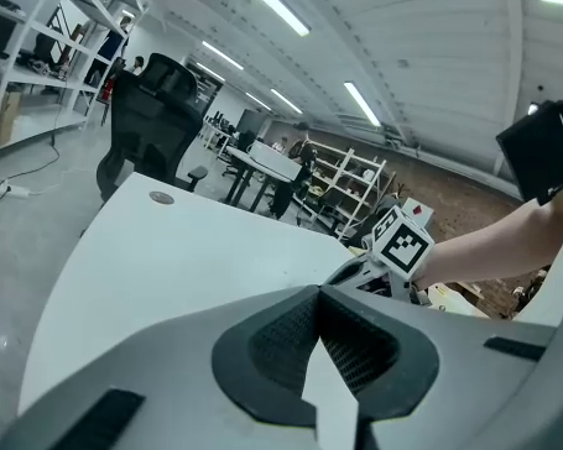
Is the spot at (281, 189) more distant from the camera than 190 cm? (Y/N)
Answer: Y
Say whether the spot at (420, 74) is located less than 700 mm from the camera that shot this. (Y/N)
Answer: N
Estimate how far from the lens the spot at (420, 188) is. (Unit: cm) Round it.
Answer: Somewhere near 313 cm.
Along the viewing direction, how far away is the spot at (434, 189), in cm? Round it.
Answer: Roughly 289 cm from the viewpoint.
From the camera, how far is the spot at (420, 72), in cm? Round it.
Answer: About 148 cm.
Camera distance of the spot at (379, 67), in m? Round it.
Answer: The camera is 1.88 m from the spot at (379, 67).
